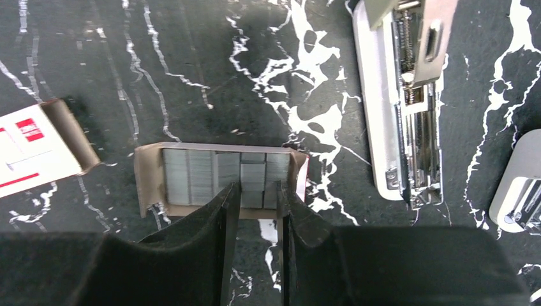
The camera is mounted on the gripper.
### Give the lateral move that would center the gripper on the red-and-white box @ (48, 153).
left by 101 millimeters

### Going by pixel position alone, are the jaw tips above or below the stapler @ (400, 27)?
below

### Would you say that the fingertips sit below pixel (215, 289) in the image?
no

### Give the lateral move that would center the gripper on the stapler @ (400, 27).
right by 55 millimeters

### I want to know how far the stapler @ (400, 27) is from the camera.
100 millimeters

